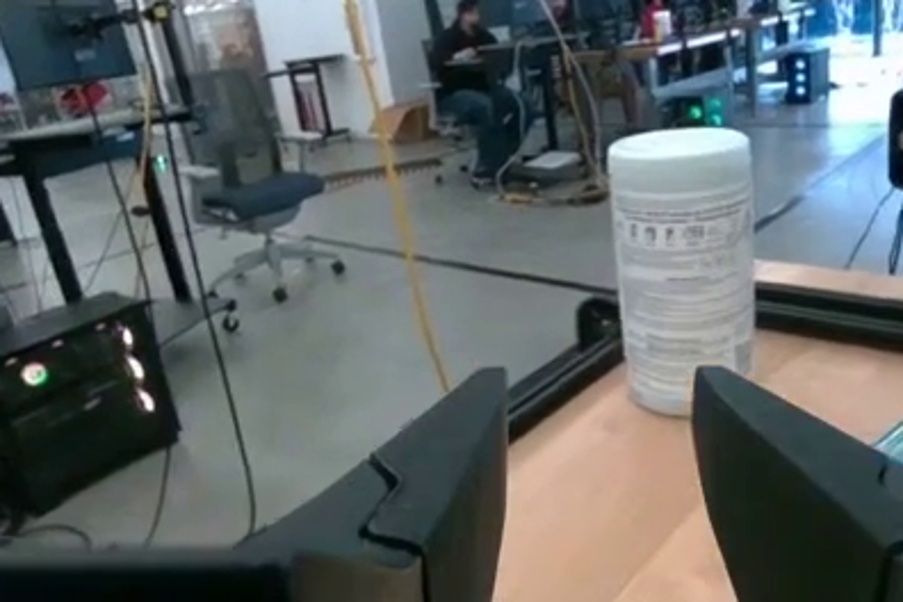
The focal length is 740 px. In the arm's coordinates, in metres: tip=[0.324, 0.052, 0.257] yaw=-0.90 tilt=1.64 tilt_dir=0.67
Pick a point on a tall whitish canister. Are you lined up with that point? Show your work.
Tall whitish canister: at (687, 267)
Where the gripper would land if it went straight down: below the image
Offset right in the image ~ 0.093 m
Offset up in the image ~ 0.419 m
Image right, in the arm's axes = (cos(yaw), sin(yaw)) = (cos(-0.90), sin(-0.90)) = (0.622, -0.783)
Image up, in the arm's axes = (-sin(yaw), cos(yaw)) = (0.783, 0.622)
Move = offset right * image right + offset up * image up = 0.093 * (0.622, -0.783) + 0.419 * (0.783, 0.622) = (0.386, 0.188) m
Target = tip + move = (0.324, 0.052) + (0.386, 0.188) = (0.710, 0.240) m
Distance to move = sqrt(0.386**2 + 0.188**2) = 0.429 m
Lined up (within 0.02 m)? 0.429 >= 0.02, so no
